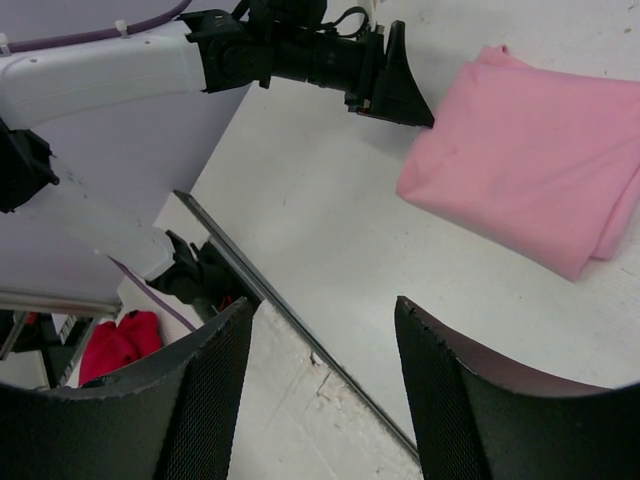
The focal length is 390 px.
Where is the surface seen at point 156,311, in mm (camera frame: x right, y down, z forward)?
(-344, 131, 785)

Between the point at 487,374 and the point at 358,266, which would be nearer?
the point at 487,374

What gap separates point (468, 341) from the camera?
0.325 ft

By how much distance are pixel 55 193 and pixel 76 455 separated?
1.462 ft

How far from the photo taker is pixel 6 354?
4.444 ft

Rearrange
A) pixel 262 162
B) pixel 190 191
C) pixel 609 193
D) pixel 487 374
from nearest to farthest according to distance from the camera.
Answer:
pixel 487 374 < pixel 609 193 < pixel 262 162 < pixel 190 191

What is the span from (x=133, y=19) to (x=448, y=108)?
54.0 cm

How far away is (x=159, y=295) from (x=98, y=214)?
0.370 metres

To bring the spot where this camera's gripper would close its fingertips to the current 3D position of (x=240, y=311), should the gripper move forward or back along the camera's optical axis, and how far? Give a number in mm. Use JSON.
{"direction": "back", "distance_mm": 24}

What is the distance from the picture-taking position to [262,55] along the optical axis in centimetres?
39.9

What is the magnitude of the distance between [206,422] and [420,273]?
41.5cm

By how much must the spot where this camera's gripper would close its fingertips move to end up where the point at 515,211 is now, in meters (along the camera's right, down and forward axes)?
(0.191, -0.053, 0.247)

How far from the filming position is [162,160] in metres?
0.803

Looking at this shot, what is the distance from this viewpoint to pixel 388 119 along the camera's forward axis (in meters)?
0.458

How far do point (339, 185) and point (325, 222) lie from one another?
0.059 m

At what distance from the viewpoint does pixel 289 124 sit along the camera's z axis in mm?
690

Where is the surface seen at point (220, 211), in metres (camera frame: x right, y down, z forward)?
(-0.205, -0.066, 0.751)

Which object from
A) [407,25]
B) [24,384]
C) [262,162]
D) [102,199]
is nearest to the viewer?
[102,199]

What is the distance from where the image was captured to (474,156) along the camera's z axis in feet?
1.440

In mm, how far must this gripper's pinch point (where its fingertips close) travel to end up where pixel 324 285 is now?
413

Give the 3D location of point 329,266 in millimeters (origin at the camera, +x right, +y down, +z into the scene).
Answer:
(2, 29, 564)

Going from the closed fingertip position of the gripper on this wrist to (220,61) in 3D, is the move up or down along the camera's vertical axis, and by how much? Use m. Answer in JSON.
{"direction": "up", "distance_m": 0.200}

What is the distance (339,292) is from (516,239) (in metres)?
0.239

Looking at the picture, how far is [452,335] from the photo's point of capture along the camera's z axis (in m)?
0.104

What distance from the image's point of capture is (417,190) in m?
0.481

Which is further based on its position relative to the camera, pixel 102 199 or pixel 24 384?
pixel 24 384
